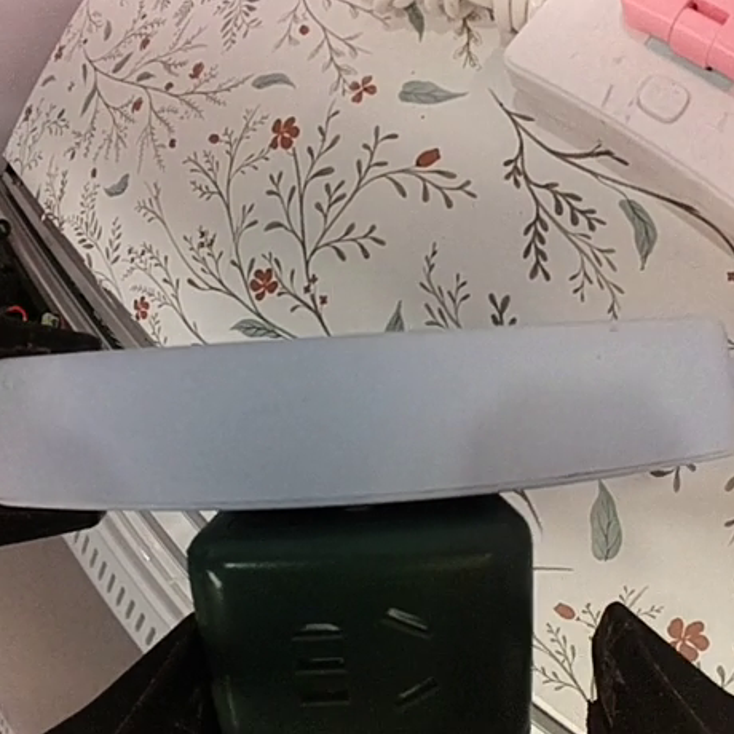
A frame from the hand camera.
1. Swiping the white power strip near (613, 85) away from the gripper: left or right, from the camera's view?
right
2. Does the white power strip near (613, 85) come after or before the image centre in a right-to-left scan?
before
